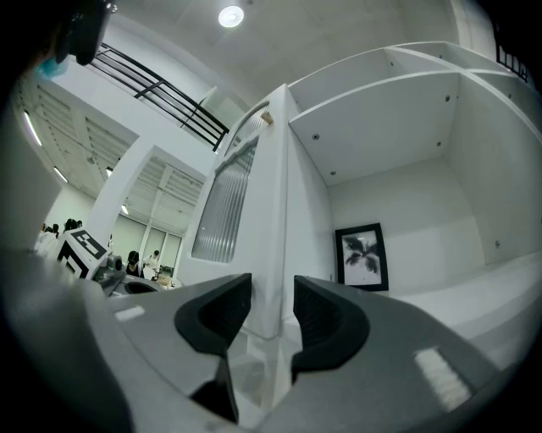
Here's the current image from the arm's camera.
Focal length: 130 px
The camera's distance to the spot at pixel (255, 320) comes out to 98 millimetres.
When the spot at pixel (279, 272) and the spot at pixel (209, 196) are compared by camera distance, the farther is the spot at pixel (209, 196).
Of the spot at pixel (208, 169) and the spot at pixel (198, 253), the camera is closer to the spot at pixel (198, 253).
